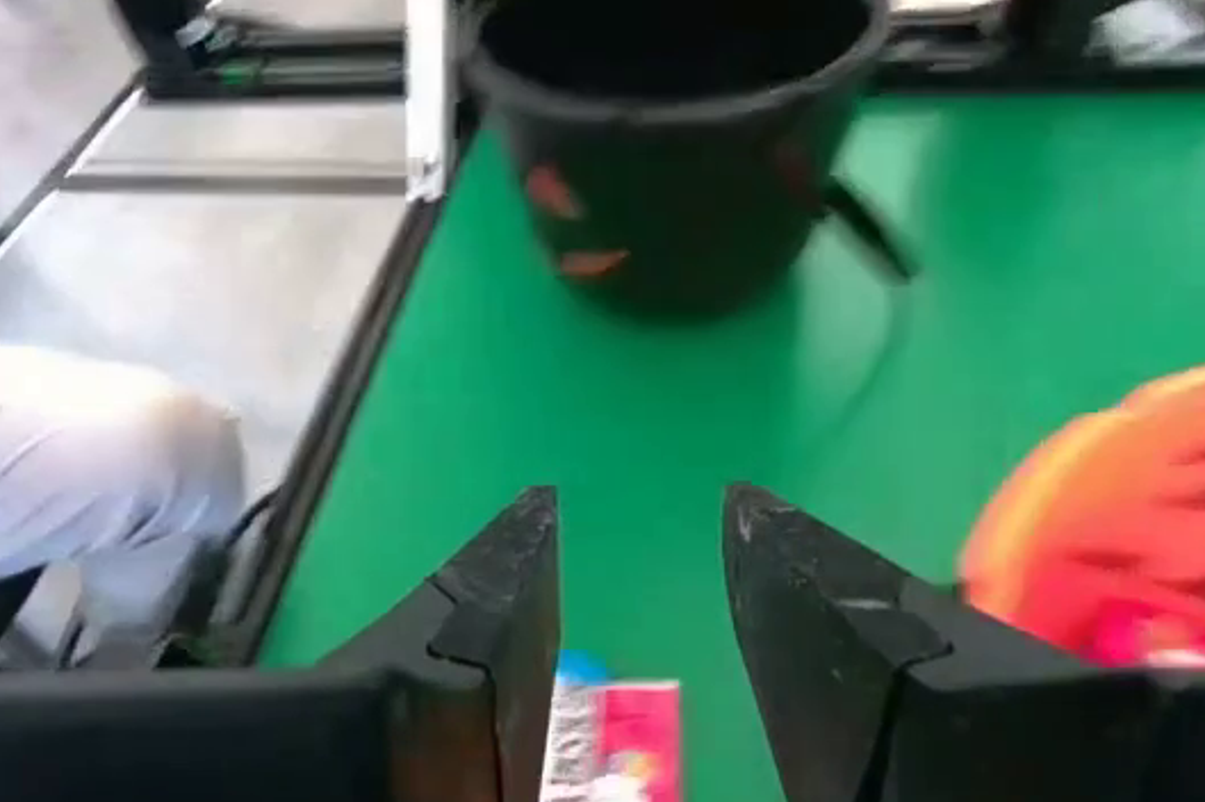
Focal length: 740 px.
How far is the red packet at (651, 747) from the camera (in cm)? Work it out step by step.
Physical size ≈ 2.8 cm
Opposite edges: (600, 747), (679, 747)
Size in the image = 679 - 600 = 79 px
Distance from the camera = focal length × physical size / size in the image = 740 × 2.8 / 79 = 26.2 cm
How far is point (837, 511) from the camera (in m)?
0.303
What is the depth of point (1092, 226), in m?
0.372
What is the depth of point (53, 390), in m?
0.582
